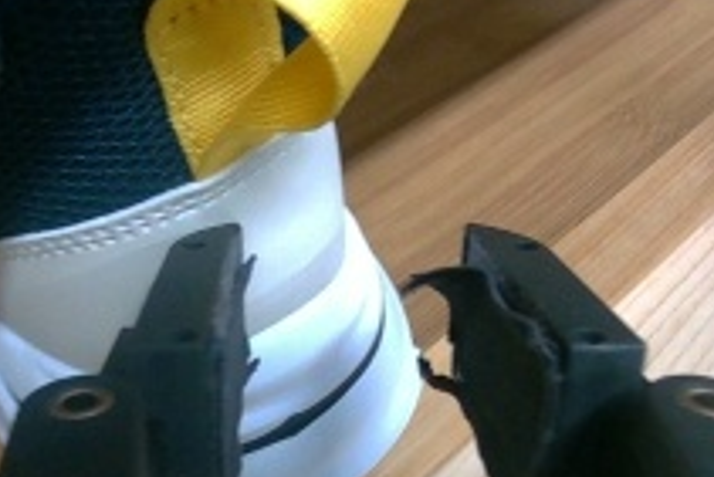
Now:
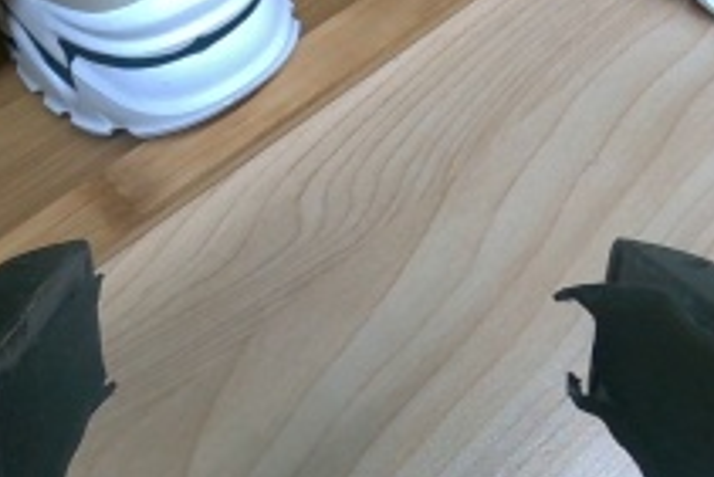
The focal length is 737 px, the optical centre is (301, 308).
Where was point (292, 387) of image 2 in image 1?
out of view
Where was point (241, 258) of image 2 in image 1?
out of view
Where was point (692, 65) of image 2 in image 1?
out of view
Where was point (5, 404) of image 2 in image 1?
on the gripper
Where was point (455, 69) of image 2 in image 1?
hidden
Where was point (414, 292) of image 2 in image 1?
out of view
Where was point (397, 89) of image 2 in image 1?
hidden
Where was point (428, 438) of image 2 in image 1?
out of view
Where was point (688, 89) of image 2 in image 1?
out of view
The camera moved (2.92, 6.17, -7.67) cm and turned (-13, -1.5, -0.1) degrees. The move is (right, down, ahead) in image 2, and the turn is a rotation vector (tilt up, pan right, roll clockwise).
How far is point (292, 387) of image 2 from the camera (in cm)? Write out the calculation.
Match in image 1: out of view, so can't triangulate
Estimated depth ≈ 20.0 cm
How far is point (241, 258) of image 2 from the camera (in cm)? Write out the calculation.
Match in image 1: out of view, so can't triangulate
Estimated depth ≈ 21.6 cm
